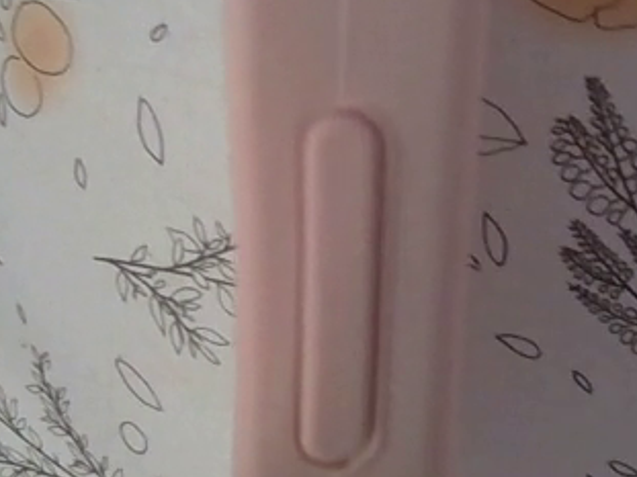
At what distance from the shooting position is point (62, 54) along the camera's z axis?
138 mm

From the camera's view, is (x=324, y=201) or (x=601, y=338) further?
(x=601, y=338)

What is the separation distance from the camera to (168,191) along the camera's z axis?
135mm

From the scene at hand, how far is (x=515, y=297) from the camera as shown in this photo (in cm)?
11.0

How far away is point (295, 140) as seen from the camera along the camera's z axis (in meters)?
0.040

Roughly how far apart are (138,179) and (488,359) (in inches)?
2.38

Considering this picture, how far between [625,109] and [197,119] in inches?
2.39

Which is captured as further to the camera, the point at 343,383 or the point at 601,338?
the point at 601,338

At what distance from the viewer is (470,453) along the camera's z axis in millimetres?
120

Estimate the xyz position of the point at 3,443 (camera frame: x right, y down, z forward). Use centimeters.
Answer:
(-6.2, 4.1, 17.9)

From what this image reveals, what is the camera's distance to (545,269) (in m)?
0.106

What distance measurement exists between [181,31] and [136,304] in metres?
0.046

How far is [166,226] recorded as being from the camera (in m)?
0.137

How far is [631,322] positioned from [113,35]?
8.3 centimetres

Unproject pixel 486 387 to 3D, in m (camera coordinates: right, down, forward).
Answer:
(0.022, 0.020, 0.116)

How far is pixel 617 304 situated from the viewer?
0.337 ft

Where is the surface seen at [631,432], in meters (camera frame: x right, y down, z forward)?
(0.039, 0.024, 0.107)

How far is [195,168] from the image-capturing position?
0.429ft
